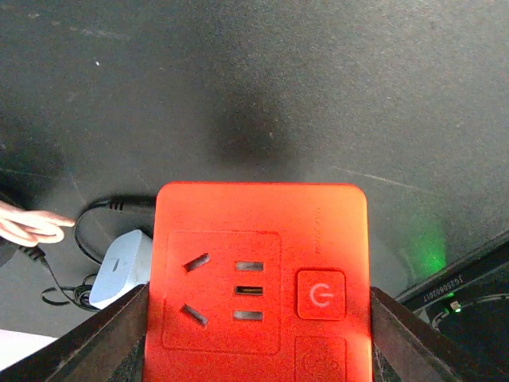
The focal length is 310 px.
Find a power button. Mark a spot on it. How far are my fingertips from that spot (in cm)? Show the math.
Where the fingertips would meet: pixel (257, 301), depth ≈ 9.6 cm
Power button: pixel (320, 288), depth ≈ 8.0 cm
Forward = object depth - fingertip depth = 8.0 - 9.6 = -1.6 cm
Right of the fingertips ≈ 1.6 cm
Down from the fingertips ≈ -0.9 cm
Distance = sqrt(forward^2 + right^2 + down^2) = sqrt((-1.6)^2 + 1.6^2 + (-0.9)^2) = 2.4 cm
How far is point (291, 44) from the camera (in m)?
0.107
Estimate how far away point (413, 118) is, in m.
0.129
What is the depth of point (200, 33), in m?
0.105
